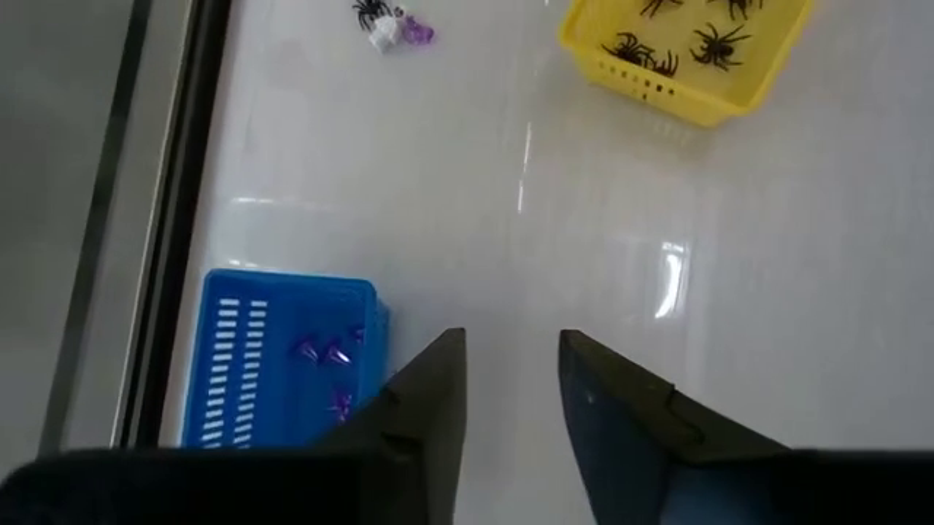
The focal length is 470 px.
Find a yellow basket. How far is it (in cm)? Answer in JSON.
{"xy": [594, 29], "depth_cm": 29.4}
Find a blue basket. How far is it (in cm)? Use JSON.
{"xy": [294, 337], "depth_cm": 32.5}
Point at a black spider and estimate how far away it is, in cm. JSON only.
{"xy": [718, 50], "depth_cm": 29.2}
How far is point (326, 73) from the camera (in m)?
0.35
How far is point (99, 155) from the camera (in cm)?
143.5
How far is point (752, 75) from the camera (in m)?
0.26
